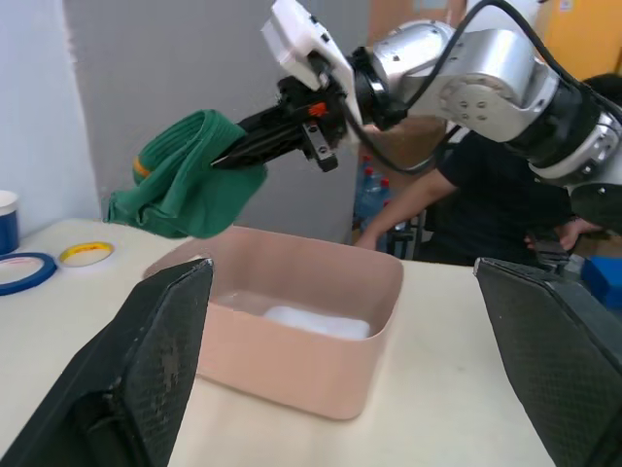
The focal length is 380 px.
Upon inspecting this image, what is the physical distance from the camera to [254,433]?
32.5 centimetres

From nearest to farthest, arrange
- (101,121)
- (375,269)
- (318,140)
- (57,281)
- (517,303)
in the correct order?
(517,303) < (318,140) < (375,269) < (57,281) < (101,121)

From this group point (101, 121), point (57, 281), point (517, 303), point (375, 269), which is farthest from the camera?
point (101, 121)

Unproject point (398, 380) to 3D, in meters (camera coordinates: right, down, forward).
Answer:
(0.085, 0.147, 0.381)

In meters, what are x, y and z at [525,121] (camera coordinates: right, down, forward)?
(0.156, -0.081, 0.282)

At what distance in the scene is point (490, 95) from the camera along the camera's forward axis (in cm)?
27.3

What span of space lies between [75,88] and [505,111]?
80.5cm

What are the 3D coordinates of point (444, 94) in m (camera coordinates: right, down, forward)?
(0.099, -0.102, 0.289)

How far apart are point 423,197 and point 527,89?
71.2cm

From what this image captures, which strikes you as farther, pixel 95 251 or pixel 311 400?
pixel 95 251

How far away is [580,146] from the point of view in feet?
0.93

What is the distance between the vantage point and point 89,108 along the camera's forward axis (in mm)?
772

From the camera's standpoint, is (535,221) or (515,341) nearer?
(515,341)

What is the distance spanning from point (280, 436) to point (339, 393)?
0.06 metres

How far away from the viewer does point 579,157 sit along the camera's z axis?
28.6cm

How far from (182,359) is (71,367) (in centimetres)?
2.1

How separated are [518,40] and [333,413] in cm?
32.2

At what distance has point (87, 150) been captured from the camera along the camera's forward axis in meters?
0.81

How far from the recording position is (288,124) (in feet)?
0.94

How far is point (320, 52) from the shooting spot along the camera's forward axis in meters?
0.24

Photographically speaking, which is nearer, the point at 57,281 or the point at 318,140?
the point at 318,140

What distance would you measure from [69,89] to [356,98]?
2.354 feet

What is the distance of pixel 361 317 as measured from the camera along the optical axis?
459mm
